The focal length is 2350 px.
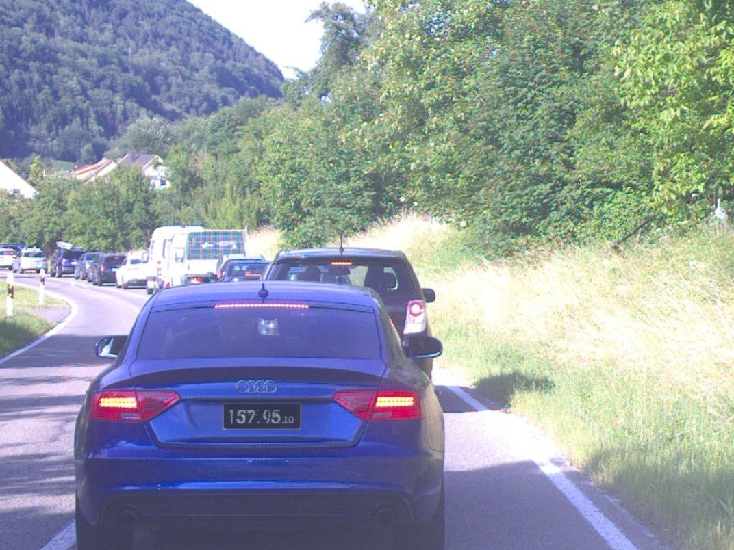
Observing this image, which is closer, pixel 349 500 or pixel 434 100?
pixel 349 500

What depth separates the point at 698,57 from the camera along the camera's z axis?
30.4 meters

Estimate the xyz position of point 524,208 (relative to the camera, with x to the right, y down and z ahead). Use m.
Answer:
(3.75, -1.57, 56.02)

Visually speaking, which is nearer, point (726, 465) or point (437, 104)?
point (726, 465)

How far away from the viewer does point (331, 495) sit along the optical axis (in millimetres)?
10695

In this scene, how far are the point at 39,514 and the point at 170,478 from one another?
3.32 meters

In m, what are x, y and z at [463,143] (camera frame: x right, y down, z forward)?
(2.49, -3.38, 60.56)

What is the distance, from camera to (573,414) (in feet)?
68.5

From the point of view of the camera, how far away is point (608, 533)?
1293 centimetres

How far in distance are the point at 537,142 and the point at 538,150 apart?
0.31m

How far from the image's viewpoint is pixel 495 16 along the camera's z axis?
200 feet

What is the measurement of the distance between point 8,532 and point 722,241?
27017mm

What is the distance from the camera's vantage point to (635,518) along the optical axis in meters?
13.9

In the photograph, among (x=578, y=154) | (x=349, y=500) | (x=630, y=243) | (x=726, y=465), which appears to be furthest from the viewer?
(x=578, y=154)

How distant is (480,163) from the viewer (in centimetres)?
6228

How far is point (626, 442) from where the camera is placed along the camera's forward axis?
1794 cm

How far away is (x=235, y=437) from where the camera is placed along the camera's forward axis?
35.1 ft

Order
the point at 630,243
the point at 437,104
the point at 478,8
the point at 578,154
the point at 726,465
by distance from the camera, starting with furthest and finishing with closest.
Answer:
1. the point at 437,104
2. the point at 478,8
3. the point at 578,154
4. the point at 630,243
5. the point at 726,465

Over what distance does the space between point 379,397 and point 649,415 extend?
10322 millimetres

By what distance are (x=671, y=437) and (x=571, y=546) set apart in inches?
219

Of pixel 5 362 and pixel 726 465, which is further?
pixel 5 362

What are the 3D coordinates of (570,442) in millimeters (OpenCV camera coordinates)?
(1687, 1388, 19441)

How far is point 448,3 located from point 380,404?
51.3 meters
